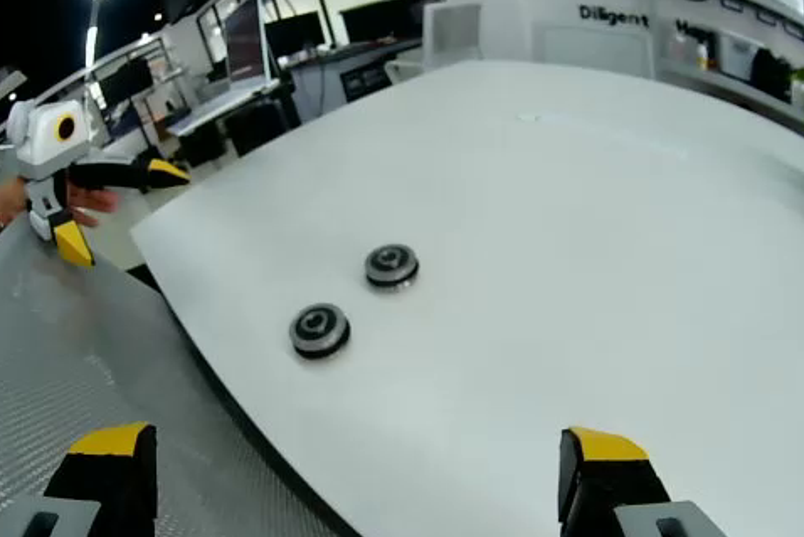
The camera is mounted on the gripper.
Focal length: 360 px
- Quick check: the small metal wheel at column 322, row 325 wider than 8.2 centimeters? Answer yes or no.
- no
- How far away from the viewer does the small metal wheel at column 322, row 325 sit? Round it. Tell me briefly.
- Close to 25 centimeters.
